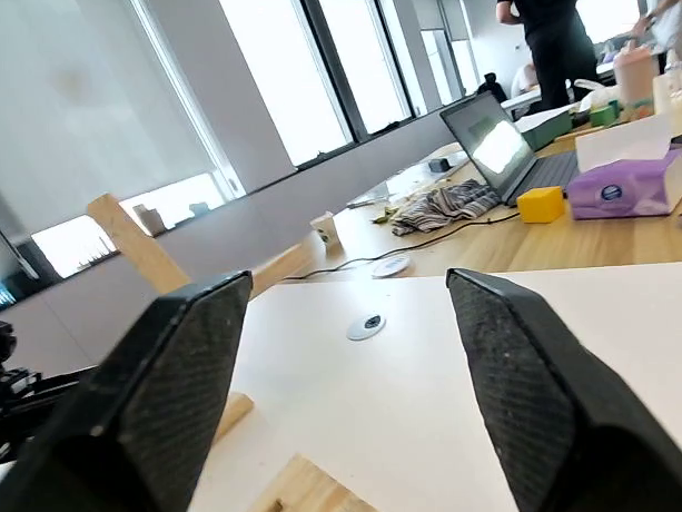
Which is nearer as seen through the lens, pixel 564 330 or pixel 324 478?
pixel 564 330

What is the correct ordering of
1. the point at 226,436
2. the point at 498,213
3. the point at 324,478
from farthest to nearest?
the point at 498,213, the point at 226,436, the point at 324,478

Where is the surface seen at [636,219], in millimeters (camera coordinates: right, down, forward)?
(419, -51, 474)

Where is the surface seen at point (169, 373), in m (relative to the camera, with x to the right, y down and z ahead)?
(-0.031, 0.021, 0.060)

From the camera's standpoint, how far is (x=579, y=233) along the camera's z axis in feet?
1.669

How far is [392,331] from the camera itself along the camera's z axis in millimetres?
418

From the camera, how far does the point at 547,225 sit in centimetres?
57.4

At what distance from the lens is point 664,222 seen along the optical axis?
1.450ft

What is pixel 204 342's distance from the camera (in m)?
0.071

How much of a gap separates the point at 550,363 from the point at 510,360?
0.011 meters

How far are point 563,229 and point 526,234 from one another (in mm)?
53

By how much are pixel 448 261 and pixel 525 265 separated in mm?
134

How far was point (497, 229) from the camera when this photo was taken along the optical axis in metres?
0.635

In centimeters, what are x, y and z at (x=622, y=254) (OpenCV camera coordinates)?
(35.1, -0.2, 41.8)

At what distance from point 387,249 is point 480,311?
67.6 centimetres

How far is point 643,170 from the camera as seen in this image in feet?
1.503

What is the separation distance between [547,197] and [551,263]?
0.532 ft

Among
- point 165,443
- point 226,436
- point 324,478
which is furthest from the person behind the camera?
point 226,436

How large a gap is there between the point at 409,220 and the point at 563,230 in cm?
33.4

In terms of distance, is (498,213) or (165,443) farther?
(498,213)

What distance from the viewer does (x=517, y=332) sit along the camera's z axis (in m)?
0.063

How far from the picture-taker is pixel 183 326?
0.064m
